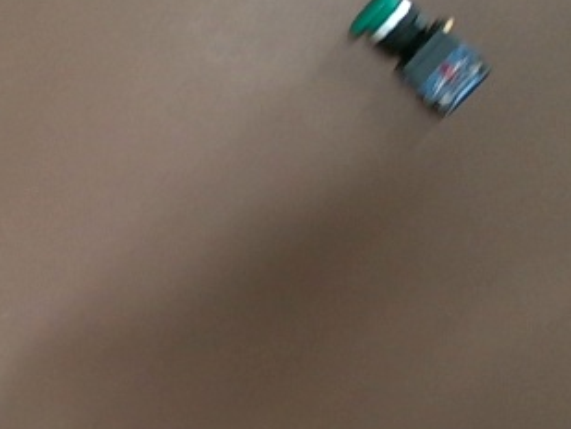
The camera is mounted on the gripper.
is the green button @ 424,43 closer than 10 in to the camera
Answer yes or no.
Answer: No.
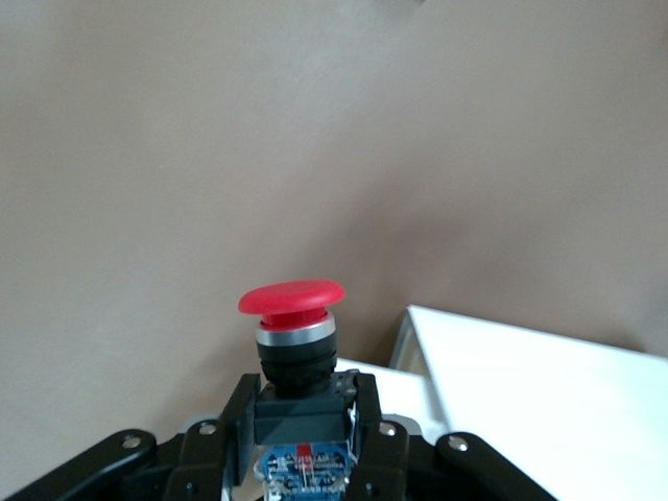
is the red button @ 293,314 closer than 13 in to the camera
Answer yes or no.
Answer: Yes.
